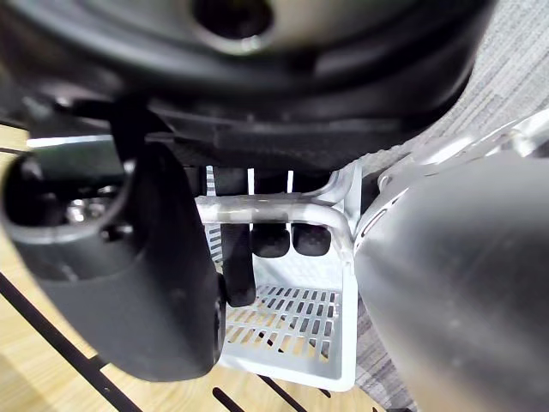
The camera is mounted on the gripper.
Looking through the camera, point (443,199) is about 5.0 inches away.
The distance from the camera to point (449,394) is 3.3 inches.
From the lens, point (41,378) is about 8.5 inches away.
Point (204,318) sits 2.8 inches from the camera.
